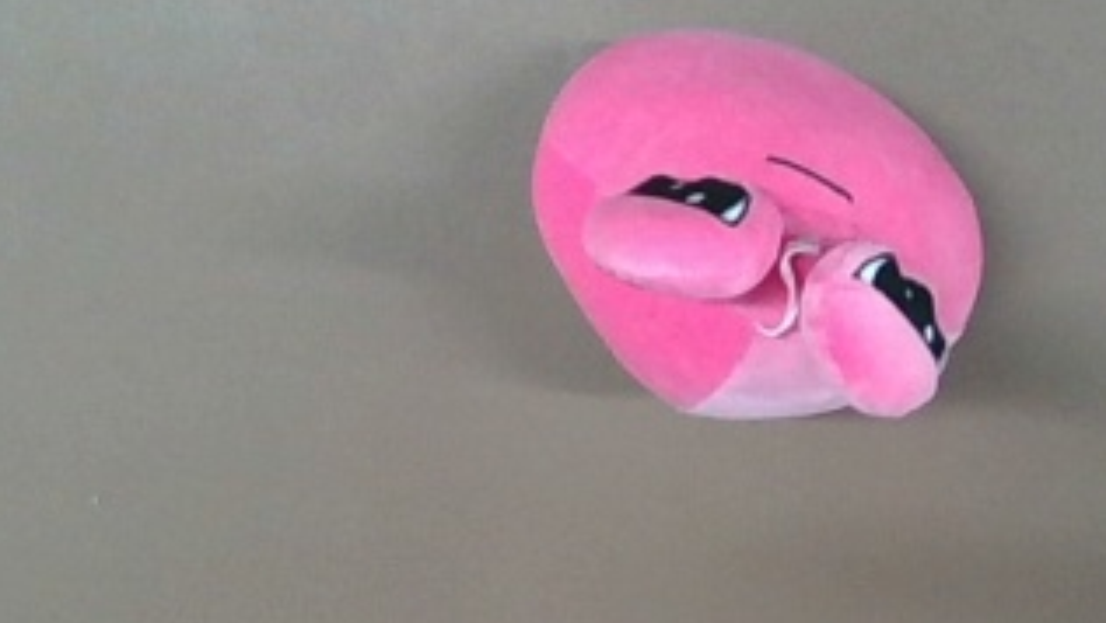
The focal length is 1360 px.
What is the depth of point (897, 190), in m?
0.495
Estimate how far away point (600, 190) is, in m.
0.500
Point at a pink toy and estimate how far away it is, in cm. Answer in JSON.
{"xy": [757, 229], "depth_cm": 42.7}
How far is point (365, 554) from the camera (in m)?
0.658
